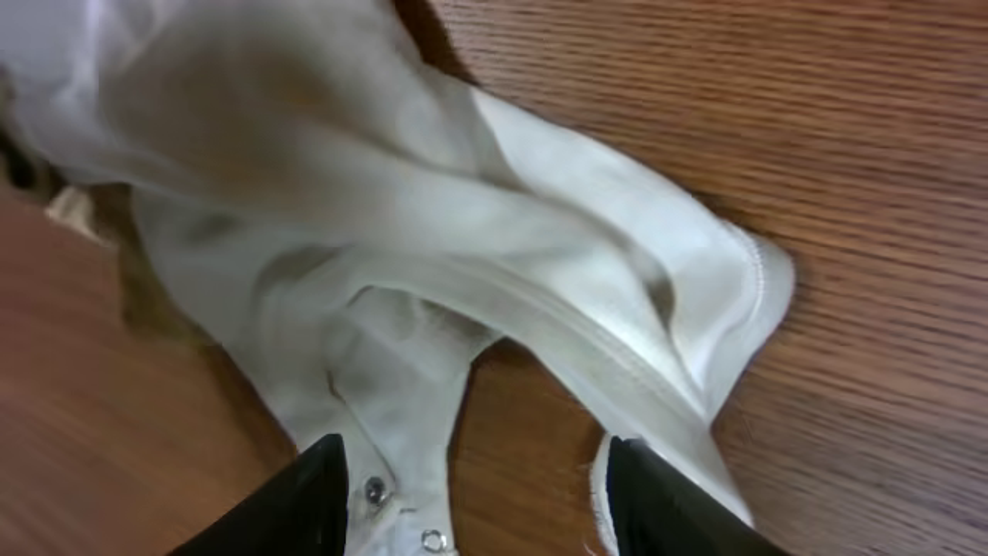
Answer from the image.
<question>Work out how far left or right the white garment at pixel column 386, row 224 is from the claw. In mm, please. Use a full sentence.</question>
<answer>To be in line with the white garment at pixel column 386, row 224, the fingertips should slide 31 mm left.</answer>
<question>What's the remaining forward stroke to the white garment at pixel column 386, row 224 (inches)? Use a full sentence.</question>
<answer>The approach depth from the fingertips to the white garment at pixel column 386, row 224 is about 2.9 in.</answer>
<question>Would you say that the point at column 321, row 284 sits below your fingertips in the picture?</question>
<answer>No.</answer>
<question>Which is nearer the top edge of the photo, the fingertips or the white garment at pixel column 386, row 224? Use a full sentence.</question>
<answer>The white garment at pixel column 386, row 224 is closer to the top edge than the fingertips.</answer>
